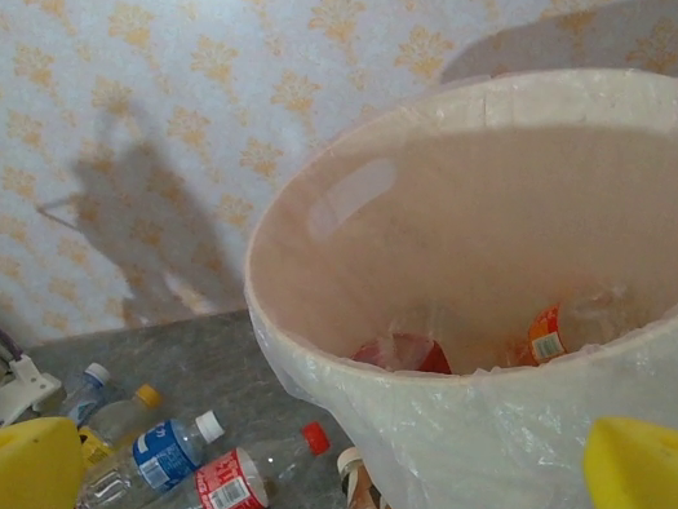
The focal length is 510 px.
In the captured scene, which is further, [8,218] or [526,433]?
[8,218]

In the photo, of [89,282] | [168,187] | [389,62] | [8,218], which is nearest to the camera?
[389,62]

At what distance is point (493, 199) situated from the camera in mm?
394

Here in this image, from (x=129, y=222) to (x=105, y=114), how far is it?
0.162 m

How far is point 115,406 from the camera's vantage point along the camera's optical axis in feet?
1.985

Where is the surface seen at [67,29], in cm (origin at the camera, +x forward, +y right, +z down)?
(54.3, -29.8, -24.8)

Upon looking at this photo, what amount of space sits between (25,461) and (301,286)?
0.854ft

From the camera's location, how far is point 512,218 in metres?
0.400

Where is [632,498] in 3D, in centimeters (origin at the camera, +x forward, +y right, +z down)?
(8.1, 4.7, 3.9)

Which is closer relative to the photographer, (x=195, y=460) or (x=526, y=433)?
(x=526, y=433)

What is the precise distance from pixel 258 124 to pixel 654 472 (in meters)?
0.559

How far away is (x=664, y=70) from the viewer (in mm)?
488

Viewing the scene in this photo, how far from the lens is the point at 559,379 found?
6.09 inches

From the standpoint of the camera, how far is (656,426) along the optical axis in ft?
0.282

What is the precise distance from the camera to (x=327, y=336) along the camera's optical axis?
1.135ft

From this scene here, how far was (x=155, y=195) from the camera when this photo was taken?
2.197 ft

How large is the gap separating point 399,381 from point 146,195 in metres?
0.586

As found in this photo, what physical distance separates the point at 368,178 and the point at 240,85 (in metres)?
0.256

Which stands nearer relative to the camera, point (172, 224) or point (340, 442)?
point (340, 442)

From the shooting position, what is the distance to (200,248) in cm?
71.6

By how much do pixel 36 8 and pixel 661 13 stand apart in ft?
2.058

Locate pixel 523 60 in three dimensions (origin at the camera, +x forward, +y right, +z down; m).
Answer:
(0.501, 0.184, -0.194)

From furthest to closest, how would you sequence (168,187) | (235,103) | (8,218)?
(8,218) > (168,187) > (235,103)
